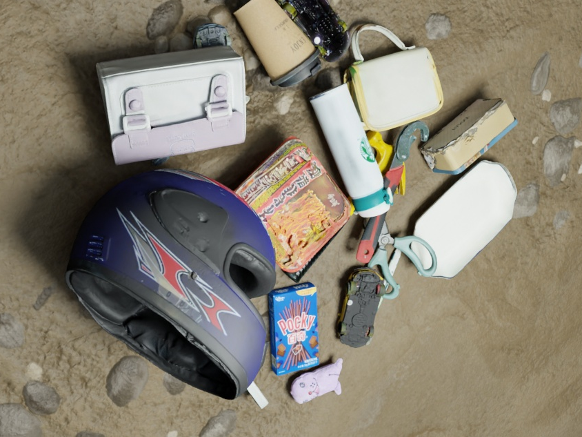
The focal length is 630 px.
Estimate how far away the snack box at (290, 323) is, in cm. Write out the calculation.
Edge pixels: (293, 285), (296, 371)
True span ≈ 15.5 cm
Apparent span = √((296 - 293)² + (371 - 285)²) = 86 px
Distance from the camera = focal length × true span / apparent span = 630 × 15.5 / 86 = 113.5 cm
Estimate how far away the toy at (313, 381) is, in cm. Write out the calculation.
Edge pixels: (289, 391), (341, 370)
True span ≈ 10.4 cm
Apparent span = √((341 - 289)² + (391 - 370)²) = 56 px
Distance from the camera = focal length × true span / apparent span = 630 × 10.4 / 56 = 117.0 cm
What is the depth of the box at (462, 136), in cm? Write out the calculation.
Edge pixels: (430, 168), (507, 103)
True span ≈ 18.7 cm
Apparent span = √((507 - 430)² + (168 - 103)²) = 101 px
Distance from the camera = focal length × true span / apparent span = 630 × 18.7 / 101 = 116.6 cm
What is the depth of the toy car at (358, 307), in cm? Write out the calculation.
Edge pixels: (370, 268), (349, 346)
True span ≈ 15.1 cm
Apparent span = √((370 - 349)² + (346 - 268)²) = 81 px
Distance from the camera = focal length × true span / apparent span = 630 × 15.1 / 81 = 117.4 cm
